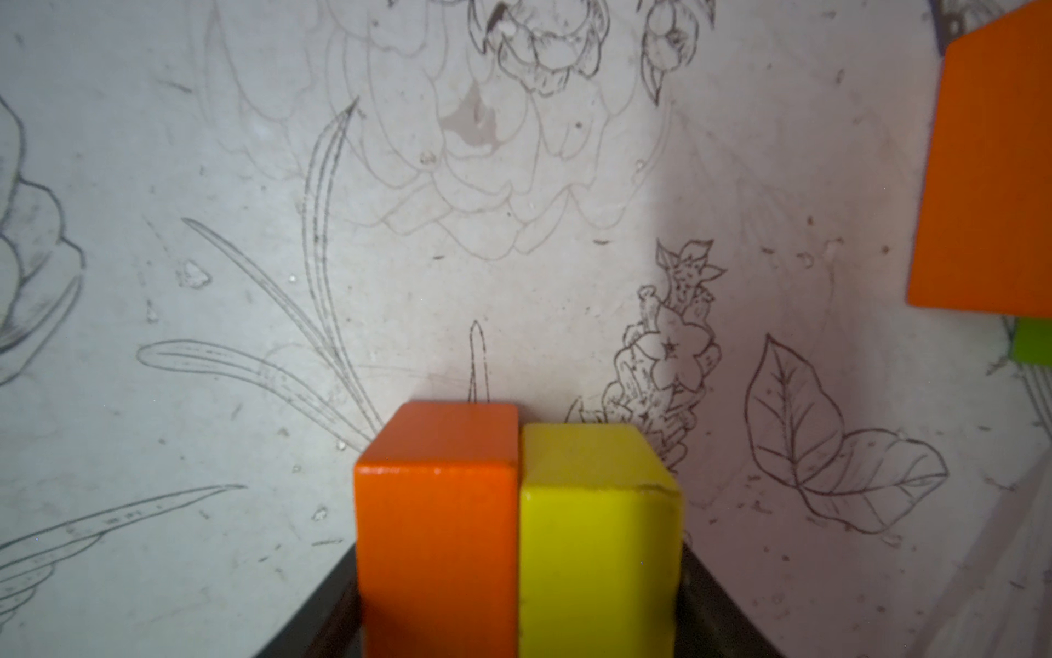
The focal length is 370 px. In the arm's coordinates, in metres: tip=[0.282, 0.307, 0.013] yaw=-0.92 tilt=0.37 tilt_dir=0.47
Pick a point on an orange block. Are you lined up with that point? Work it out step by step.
Orange block: at (439, 529)
Where the gripper would land: (518, 533)
Gap right in the image ~ -0.016 m
Gap up in the image ~ 0.017 m
Image right, in the arm's axes = (cos(yaw), sin(yaw)) = (cos(-0.92), sin(-0.92)) = (0.606, -0.796)
Image up, in the arm's axes = (-sin(yaw), cos(yaw)) = (0.796, 0.606)
Move = gap right * image right + gap up * image up = -0.016 * (0.606, -0.796) + 0.017 * (0.796, 0.606) = (0.004, 0.023) m
Target = tip + move = (0.282, 0.307) + (0.004, 0.023) = (0.286, 0.330) m
Length of the move = sqrt(0.004**2 + 0.023**2) = 0.023 m
Lined up (within 0.02 m)? 0.023 >= 0.02, so no
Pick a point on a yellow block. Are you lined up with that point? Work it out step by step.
Yellow block: at (598, 542)
Where the gripper would land: (518, 533)
Gap right in the image ~ 0.014 m
Gap up in the image ~ 0.015 m, after correcting for the viewing angle (in raw pixels, the point is below the landing spot)
Image right, in the arm's axes = (cos(yaw), sin(yaw)) = (cos(-0.92), sin(-0.92)) = (0.606, -0.796)
Image up, in the arm's axes = (-sin(yaw), cos(yaw)) = (0.796, 0.606)
Move = gap right * image right + gap up * image up = 0.014 * (0.606, -0.796) + 0.015 * (0.796, 0.606) = (0.020, -0.002) m
Target = tip + move = (0.282, 0.307) + (0.020, -0.002) = (0.302, 0.305) m
Length of the move = sqrt(0.020**2 + (-0.002)**2) = 0.02010 m
Lined up (within 0.02 m)? 0.02010 >= 0.02, so no
